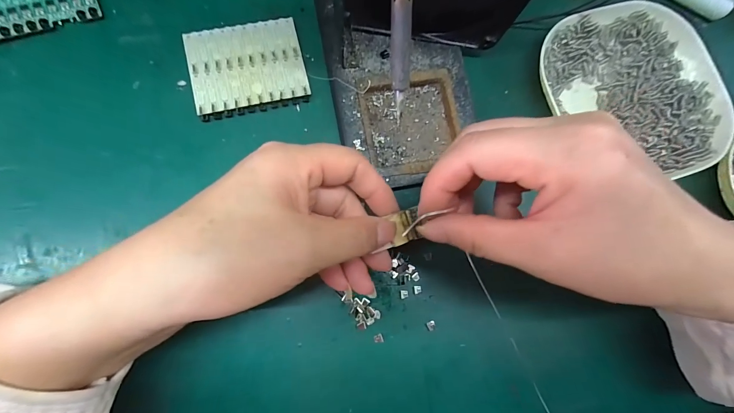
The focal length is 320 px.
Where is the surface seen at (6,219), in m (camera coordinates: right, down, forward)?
(-0.229, 0.008, 0.200)

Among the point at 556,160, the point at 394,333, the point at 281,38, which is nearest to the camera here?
the point at 556,160

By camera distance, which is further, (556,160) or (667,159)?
(667,159)

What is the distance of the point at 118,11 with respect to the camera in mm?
233

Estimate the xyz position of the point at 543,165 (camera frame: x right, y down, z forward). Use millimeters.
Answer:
(66, -15, 118)

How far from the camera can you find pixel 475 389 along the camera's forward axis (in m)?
0.212

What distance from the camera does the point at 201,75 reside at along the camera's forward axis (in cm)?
22.6

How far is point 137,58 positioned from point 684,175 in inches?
16.13

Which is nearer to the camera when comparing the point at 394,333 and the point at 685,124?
the point at 394,333

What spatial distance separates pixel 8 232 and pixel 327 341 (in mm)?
214

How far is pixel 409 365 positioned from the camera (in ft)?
0.689

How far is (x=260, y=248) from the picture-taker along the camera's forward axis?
127 mm

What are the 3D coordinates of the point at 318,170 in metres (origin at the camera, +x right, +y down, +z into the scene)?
(-0.024, -0.017, 0.154)

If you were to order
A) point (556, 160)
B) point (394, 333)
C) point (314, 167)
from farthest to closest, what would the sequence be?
point (394, 333), point (314, 167), point (556, 160)

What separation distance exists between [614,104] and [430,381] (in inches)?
9.98

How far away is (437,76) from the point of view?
235mm

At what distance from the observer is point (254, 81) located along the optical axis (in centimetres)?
22.9

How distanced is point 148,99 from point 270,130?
8.8 centimetres

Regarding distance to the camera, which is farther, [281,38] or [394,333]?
[281,38]

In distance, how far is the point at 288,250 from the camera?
131 millimetres

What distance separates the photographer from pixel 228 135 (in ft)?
0.742

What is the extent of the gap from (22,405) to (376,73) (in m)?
0.247

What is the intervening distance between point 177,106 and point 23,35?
11.4cm
